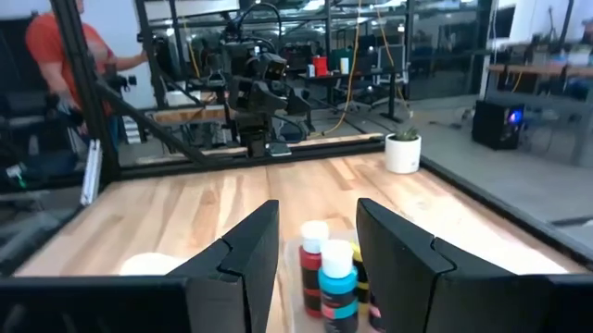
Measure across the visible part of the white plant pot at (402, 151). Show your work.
Actual size ≈ 7.3 cm
Edges: (385, 153), (419, 155)
Size in pixels = √((419 - 385)² + (155 - 153)²) = 34 px
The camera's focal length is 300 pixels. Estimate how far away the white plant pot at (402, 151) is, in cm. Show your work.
Distance from the camera = focal length · actual size / size in pixels = 300 · 7.3 / 34 = 64.4 cm
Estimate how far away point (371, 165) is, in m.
0.74
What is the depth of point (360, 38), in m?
4.55
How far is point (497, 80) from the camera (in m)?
3.54
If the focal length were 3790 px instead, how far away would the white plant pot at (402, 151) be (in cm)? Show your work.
Distance from the camera = focal length · actual size / size in pixels = 3790 · 7.3 / 34 = 813.7 cm
